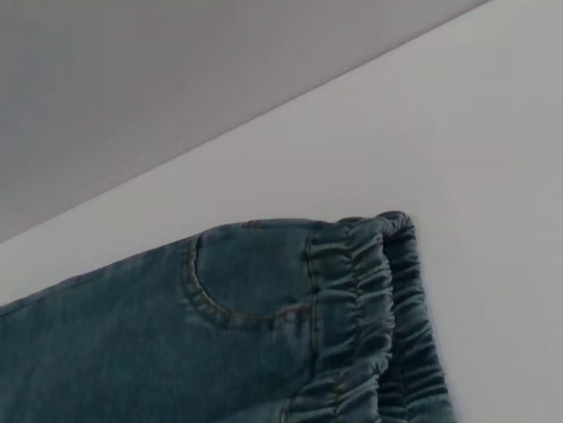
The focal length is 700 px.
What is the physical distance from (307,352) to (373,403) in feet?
0.216

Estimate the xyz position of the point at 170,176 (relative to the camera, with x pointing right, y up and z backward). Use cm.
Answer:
(-8.8, 2.8, -55.4)

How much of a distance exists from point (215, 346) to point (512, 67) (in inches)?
9.88

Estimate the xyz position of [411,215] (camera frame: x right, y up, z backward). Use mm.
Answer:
(77, -2, -416)

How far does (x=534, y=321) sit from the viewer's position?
34.3cm

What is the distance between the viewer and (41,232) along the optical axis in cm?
60.2

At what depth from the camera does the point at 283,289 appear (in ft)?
1.378

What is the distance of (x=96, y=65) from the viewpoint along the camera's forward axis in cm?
44.6

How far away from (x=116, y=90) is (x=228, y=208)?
110mm

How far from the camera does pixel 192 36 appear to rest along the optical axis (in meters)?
0.438

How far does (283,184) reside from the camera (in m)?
0.486

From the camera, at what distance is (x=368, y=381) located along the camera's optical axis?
33.7cm

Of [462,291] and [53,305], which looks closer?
[462,291]

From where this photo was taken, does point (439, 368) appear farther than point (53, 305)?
No

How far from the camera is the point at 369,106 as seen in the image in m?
0.481

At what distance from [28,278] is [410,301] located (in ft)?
1.106

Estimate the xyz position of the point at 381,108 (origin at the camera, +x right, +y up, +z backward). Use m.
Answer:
(0.068, 0.070, -0.475)

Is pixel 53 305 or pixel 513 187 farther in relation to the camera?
pixel 53 305

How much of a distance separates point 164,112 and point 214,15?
0.098m

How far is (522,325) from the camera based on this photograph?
34.4 centimetres

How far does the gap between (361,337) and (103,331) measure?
0.203 meters
